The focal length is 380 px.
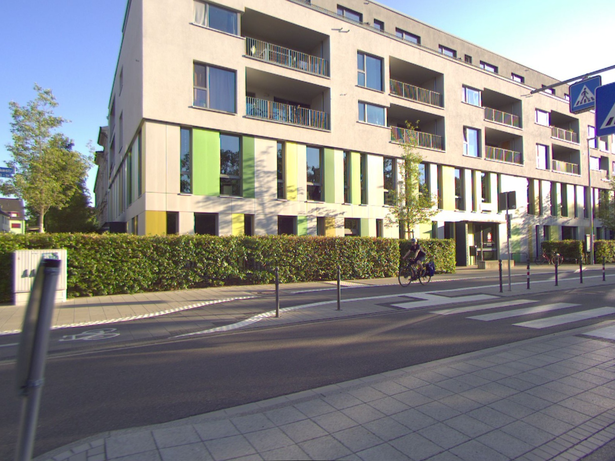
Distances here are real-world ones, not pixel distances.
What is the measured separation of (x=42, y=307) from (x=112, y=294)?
2.19m

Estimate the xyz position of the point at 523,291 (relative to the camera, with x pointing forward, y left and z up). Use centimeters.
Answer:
(1206, -689, -187)

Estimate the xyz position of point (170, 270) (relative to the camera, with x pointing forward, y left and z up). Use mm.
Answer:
(12500, 4541, -1281)

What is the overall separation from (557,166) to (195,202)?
3269 centimetres

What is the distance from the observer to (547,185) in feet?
112

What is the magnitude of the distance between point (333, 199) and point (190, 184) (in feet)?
25.8

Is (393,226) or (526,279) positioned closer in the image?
(526,279)

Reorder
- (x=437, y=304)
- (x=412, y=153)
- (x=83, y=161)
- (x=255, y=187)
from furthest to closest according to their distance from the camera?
(x=412, y=153), (x=255, y=187), (x=83, y=161), (x=437, y=304)

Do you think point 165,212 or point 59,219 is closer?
point 165,212

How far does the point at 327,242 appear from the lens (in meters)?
16.0

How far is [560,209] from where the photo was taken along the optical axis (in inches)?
1373

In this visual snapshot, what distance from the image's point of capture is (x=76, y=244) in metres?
11.2

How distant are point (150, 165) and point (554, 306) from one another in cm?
1512

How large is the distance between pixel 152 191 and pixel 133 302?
761cm

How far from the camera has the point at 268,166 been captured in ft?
62.5

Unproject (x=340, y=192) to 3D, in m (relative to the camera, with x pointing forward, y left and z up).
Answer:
(21.30, -1.87, 2.04)

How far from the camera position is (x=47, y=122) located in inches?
491

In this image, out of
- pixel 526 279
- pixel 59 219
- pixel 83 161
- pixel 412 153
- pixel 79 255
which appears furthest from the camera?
pixel 412 153

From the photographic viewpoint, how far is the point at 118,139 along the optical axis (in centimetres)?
2506

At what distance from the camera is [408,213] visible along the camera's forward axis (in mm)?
20470

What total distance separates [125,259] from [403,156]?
14.1 m

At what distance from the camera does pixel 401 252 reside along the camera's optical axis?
18.9m

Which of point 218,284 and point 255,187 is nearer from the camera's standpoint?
point 218,284
